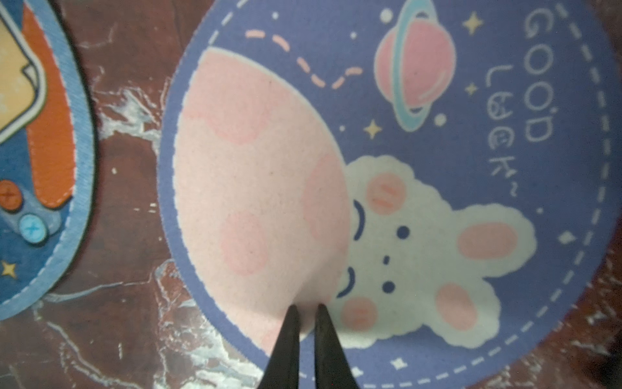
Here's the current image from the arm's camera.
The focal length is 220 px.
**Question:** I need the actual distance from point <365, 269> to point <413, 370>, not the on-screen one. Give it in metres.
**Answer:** Estimated: 0.049 m.

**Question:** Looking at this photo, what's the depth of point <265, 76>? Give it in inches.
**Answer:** About 3.3 in from the camera.

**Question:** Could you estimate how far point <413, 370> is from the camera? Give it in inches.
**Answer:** About 3.8 in from the camera.

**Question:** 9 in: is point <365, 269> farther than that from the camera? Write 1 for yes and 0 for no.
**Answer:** 0

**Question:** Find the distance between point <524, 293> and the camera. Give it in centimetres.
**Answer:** I'd say 8.8 cm.

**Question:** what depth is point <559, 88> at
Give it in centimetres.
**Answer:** Close to 7.6 cm.

